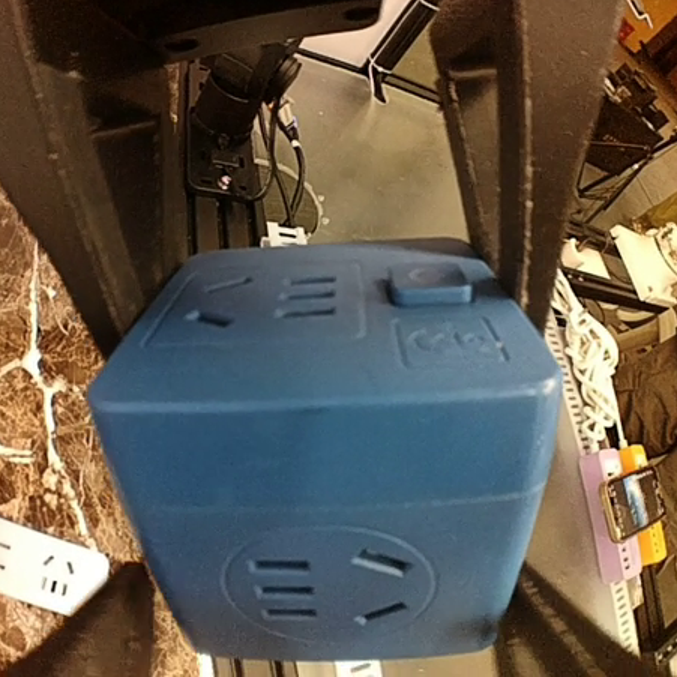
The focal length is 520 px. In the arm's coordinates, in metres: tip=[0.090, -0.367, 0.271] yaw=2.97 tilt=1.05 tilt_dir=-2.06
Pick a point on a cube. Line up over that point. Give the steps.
Cube: at (329, 454)
Where the gripper would land: (328, 591)
Error right in the picture ≈ -0.025 m
Error up in the picture ≈ 0.014 m
Picture right, in the arm's axes = (cos(yaw), sin(yaw)) = (cos(2.97), sin(2.97)) = (-0.985, 0.171)
Picture up, in the arm's axes = (-sin(yaw), cos(yaw)) = (-0.171, -0.985)
Move = error right × picture right + error up × picture up = -0.025 × (-0.985, 0.171) + 0.014 × (-0.171, -0.985) = (0.022, -0.018) m
Goal = tip + move = (0.090, -0.367) + (0.022, -0.018) = (0.112, -0.385) m
Length of the move = √(0.022² + (-0.018)²) = 0.028 m
Lined up already (within 0.02 m)? 0.028 ≥ 0.02, so no
